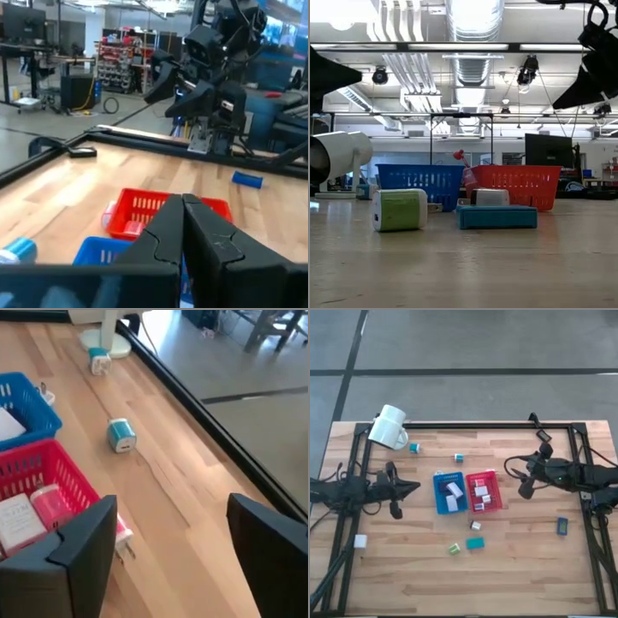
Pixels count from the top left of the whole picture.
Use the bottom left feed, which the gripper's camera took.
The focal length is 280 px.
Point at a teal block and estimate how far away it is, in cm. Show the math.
Position in the image: (121, 436)
Endpoints: (118, 419), (124, 451)
Span in the image = √((124 − 118)² + (451 − 419)²) = 33 px
Actual span ≈ 4.2 cm
Depth = focal length × actual span / span in the image = 280 × 4.2 / 33 = 35.6 cm
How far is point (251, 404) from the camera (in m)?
2.321
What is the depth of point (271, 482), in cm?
37.9
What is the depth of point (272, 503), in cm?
36.9
